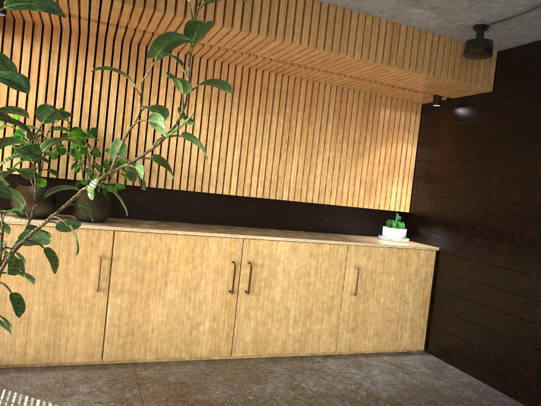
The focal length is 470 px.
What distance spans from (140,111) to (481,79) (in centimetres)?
401

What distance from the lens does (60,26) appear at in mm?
4461

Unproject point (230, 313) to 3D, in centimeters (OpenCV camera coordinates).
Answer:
(-40, 111, 469)

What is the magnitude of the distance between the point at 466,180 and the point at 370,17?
217 centimetres

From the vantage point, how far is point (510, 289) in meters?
4.65

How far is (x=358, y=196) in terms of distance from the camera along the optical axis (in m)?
5.89

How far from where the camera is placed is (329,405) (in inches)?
156

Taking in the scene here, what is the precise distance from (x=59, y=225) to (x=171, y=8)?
7.19ft

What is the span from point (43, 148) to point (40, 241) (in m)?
0.55

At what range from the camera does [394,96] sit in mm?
5832

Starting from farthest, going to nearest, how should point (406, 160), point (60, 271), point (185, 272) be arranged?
1. point (406, 160)
2. point (185, 272)
3. point (60, 271)

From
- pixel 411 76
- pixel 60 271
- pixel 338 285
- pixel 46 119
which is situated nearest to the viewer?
pixel 46 119

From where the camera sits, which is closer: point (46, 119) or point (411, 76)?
point (46, 119)

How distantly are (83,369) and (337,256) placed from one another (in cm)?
272

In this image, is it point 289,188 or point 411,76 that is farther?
point 289,188

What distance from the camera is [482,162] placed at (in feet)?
16.8

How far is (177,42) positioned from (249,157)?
9.74 feet

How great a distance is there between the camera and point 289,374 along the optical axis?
452 centimetres

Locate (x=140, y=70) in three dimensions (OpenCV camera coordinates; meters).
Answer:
(-1.33, -1.35, 4.78)

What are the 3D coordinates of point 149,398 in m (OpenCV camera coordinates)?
(-0.97, 1.56, 3.74)

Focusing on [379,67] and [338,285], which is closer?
[379,67]

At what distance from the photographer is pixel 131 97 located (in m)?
4.77

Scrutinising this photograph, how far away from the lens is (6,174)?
317 centimetres
